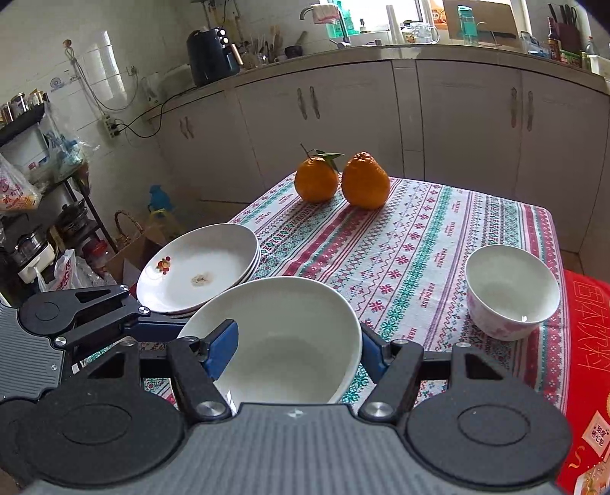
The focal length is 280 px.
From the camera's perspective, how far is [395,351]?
0.333 ft

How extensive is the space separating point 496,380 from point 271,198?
53.1 cm

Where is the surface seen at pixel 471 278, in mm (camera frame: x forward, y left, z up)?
(252, -181, -18)

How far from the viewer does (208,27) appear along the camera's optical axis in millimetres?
1351

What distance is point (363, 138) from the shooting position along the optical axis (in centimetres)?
103.5

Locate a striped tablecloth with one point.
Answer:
(439, 236)

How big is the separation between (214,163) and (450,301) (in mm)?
1572

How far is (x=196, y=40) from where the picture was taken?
1053 mm

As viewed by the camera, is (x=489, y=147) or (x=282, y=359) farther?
(x=489, y=147)

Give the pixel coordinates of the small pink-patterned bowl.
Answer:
(511,289)

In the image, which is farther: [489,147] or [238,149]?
[238,149]

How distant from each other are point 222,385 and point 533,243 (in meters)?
0.426

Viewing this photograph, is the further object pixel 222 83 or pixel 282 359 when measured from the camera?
pixel 222 83

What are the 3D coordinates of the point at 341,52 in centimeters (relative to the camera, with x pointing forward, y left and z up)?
(80.9, -16.5, 75.2)

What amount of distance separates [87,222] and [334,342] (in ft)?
5.441

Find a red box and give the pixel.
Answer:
[587, 343]

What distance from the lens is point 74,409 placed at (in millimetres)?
43

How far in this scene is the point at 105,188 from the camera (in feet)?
4.768

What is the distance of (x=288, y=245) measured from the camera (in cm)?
42.7

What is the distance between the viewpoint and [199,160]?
1.611m

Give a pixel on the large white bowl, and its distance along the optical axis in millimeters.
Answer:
(290, 343), 170 millimeters
